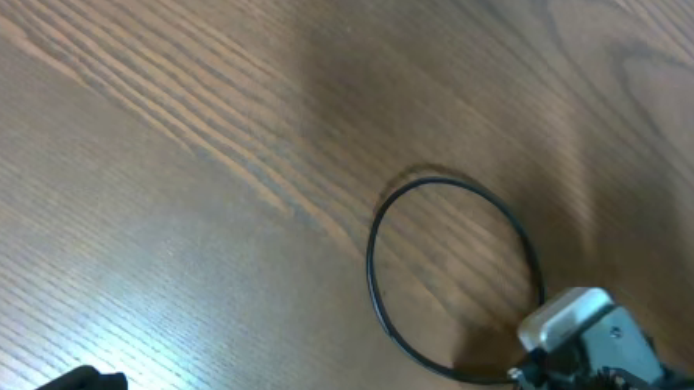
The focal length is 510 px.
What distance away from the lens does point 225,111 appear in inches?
13.78

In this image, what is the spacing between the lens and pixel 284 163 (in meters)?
0.355

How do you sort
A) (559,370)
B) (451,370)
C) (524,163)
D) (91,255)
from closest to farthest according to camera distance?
1. (559,370)
2. (91,255)
3. (451,370)
4. (524,163)

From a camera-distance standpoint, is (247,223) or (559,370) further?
(247,223)

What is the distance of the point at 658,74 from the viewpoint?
1.372 ft

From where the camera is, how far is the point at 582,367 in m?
0.229

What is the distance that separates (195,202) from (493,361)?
0.802 ft

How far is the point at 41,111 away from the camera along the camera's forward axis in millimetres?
328

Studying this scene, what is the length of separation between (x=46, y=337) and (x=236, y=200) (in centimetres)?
14.8

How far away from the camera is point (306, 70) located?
36.3 cm

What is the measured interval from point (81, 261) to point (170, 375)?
0.094 m

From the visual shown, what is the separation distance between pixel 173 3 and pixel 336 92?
12.4cm

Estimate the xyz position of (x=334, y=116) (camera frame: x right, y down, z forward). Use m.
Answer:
(-0.009, -0.056, 0.364)

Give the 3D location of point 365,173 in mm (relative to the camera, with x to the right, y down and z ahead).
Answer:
(13, -15, 365)

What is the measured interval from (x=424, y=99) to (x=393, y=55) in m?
0.039

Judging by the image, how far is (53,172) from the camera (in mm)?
326

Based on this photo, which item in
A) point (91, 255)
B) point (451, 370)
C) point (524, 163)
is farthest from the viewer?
point (524, 163)

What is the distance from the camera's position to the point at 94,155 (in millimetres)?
332

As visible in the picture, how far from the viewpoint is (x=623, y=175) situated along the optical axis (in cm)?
40.5

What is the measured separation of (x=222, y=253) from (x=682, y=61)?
40.3 centimetres

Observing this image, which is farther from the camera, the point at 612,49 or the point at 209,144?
the point at 612,49

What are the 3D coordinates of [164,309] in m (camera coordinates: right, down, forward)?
(-0.121, 0.076, 0.332)
